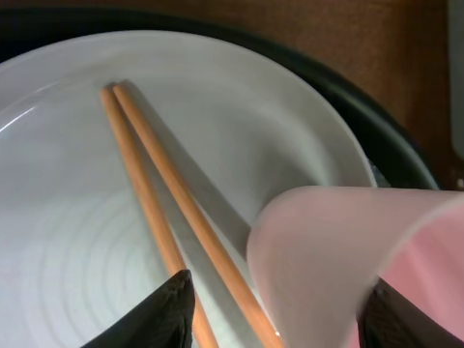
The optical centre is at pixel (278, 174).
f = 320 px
(1) Taking the camera as the origin, where is the pink cup? Express it as x, y, z in inches along x right, y down, z forward.
Solution: 2.2, 0.9, 3.9
